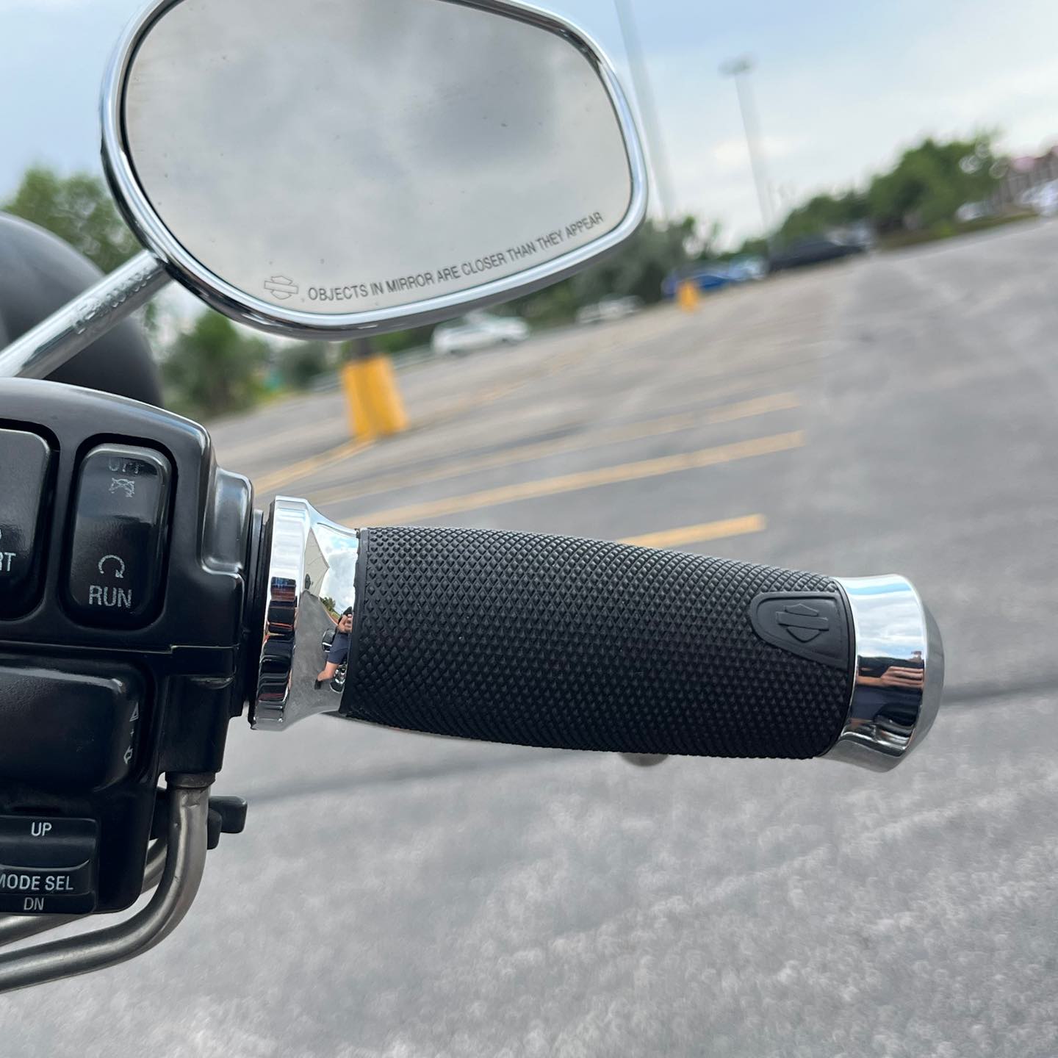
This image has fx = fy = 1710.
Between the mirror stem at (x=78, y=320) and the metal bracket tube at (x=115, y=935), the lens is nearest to the metal bracket tube.
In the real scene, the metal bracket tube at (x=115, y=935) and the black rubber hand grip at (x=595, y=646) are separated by ten centimetres, point to point.
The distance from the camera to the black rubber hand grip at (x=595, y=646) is thirty-one centimetres.
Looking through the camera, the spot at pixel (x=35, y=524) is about twenty-seven centimetres away.
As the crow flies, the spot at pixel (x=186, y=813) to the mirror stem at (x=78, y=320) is twelve centimetres.
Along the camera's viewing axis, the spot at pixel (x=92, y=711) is twenty-seven centimetres out.
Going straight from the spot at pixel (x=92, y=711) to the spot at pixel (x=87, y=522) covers three centimetres.
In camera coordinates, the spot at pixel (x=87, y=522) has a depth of twenty-seven centimetres.
